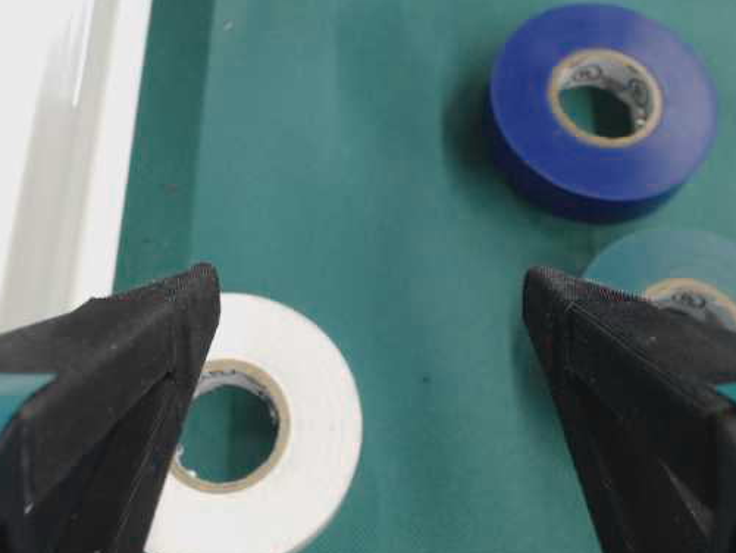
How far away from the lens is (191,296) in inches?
5.84

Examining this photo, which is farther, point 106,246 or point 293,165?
point 293,165

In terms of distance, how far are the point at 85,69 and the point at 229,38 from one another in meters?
0.05

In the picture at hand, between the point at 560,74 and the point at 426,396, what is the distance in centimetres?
11.6

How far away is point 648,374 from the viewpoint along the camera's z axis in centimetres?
11.0

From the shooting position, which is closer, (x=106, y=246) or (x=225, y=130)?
(x=106, y=246)

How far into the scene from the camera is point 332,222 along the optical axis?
298 millimetres

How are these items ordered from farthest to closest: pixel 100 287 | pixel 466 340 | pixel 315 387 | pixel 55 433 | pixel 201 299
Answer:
pixel 466 340, pixel 315 387, pixel 100 287, pixel 201 299, pixel 55 433

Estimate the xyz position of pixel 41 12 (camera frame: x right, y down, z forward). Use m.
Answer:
(-0.112, -0.091, 0.316)

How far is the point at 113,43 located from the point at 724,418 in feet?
0.72

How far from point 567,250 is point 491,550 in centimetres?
9.7

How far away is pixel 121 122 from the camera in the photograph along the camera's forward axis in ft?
0.84

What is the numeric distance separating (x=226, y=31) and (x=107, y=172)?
0.307 feet

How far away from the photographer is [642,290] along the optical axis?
0.28 m

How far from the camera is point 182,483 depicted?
0.812 feet

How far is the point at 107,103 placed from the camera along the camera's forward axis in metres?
0.26

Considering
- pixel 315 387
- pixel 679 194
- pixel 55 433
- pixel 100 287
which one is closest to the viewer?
pixel 55 433

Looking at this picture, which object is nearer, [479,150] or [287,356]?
[287,356]

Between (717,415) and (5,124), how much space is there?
0.26 meters

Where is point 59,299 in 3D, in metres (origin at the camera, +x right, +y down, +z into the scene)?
(-0.093, 0.007, 0.279)

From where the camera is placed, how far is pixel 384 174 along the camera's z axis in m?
0.31

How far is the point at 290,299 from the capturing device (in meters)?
0.29

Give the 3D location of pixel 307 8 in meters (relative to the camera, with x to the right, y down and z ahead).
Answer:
(-0.021, -0.095, 0.327)
